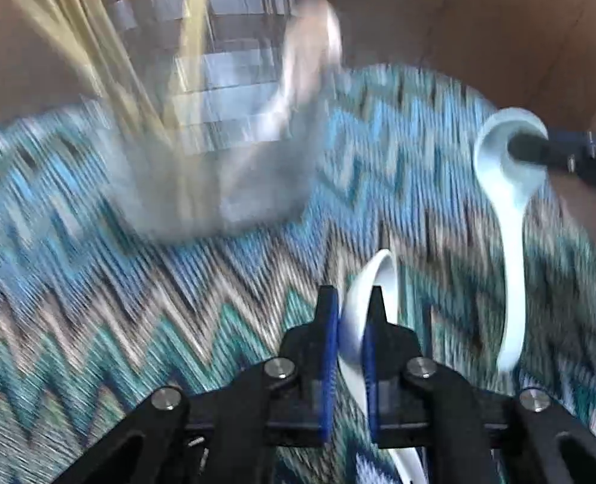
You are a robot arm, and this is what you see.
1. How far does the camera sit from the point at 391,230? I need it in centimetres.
27.4 centimetres
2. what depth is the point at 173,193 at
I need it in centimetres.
19.5 centimetres
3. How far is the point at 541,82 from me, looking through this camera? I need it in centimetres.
47.5 centimetres
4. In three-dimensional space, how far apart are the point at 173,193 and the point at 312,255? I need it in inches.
4.2 inches
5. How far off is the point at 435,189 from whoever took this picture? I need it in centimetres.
30.1 centimetres
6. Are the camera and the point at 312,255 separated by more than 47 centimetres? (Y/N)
N
